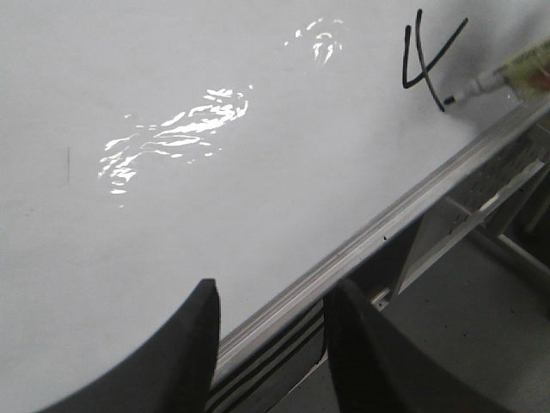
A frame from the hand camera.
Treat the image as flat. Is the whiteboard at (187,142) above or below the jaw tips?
above
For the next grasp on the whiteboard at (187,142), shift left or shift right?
left
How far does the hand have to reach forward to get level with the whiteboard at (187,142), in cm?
12.0 cm
